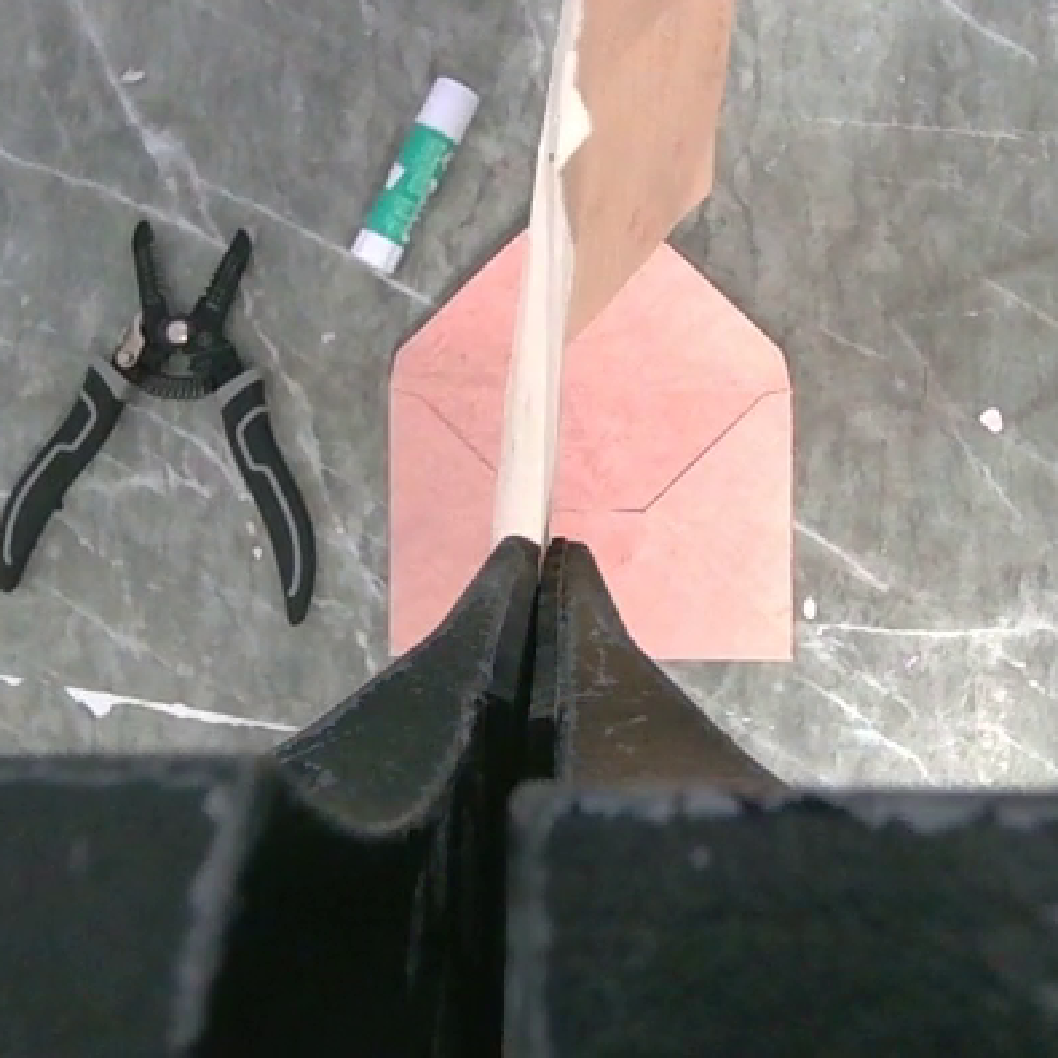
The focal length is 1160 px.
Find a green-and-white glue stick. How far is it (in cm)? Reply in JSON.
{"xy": [443, 119], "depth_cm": 46.5}
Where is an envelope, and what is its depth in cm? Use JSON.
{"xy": [670, 494], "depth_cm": 47.3}
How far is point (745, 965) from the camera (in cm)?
3.1
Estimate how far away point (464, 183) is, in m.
0.482
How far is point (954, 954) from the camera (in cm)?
3.1
